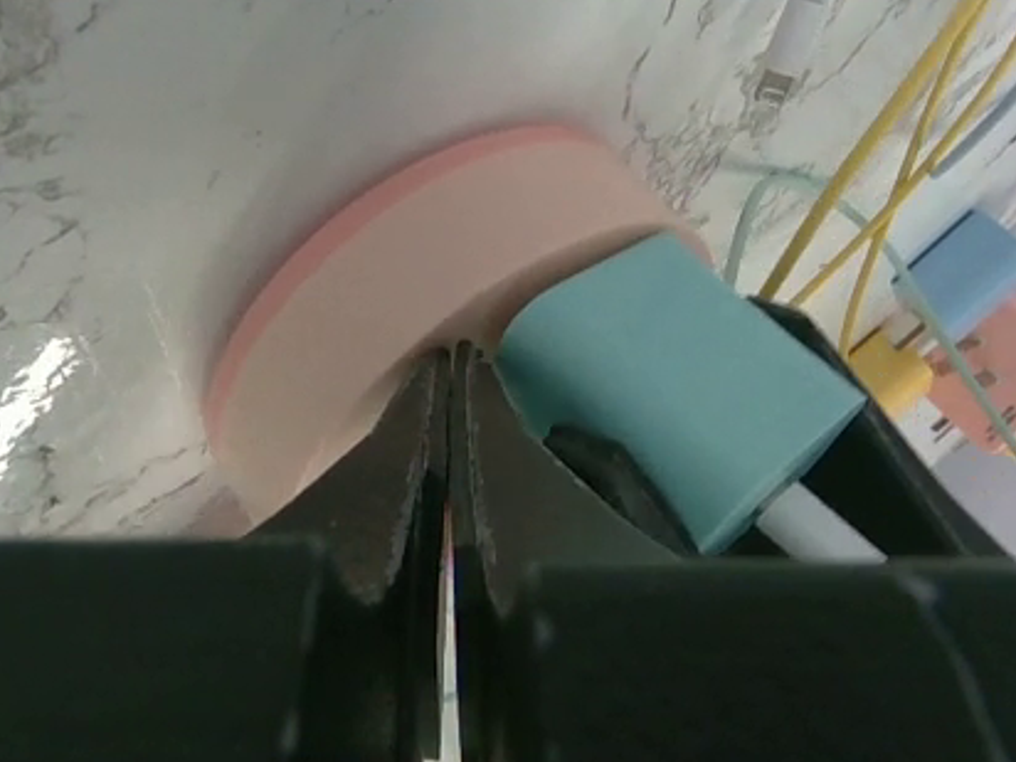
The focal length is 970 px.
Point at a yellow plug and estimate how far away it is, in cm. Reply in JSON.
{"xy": [891, 373], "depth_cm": 39.1}
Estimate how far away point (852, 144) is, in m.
0.26
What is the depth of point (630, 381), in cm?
14.0
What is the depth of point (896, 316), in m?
0.39
